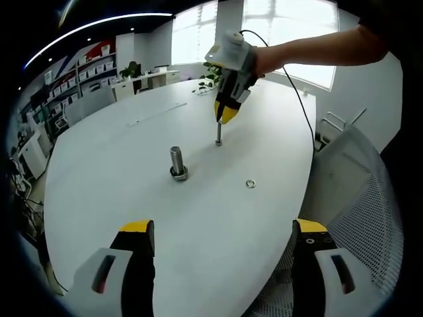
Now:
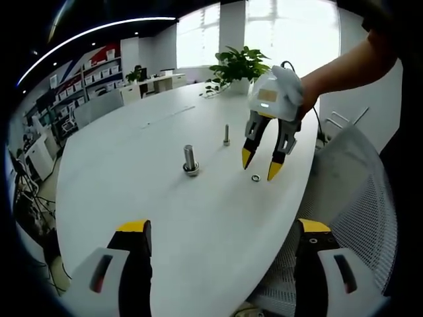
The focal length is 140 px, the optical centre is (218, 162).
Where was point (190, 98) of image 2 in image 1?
[183, 95]
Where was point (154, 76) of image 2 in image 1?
[149, 72]
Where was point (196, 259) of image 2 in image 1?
[186, 273]
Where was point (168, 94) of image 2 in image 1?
[160, 91]
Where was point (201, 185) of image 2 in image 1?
[191, 189]
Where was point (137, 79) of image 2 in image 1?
[131, 75]
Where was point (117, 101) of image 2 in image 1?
[109, 97]
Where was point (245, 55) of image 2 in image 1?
hidden
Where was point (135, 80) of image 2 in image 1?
[129, 76]
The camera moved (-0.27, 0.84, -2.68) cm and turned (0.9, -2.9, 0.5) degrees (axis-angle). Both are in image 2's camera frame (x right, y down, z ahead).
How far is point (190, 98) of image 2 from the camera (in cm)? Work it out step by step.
Match in image 1: (183, 95)
Lens distortion: too large to triangulate
Depth by eye ≈ 80.1 cm
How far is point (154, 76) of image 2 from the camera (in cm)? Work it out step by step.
Match in image 1: (149, 72)
Lens distortion: too large to triangulate
Depth by eye ≈ 280.2 cm
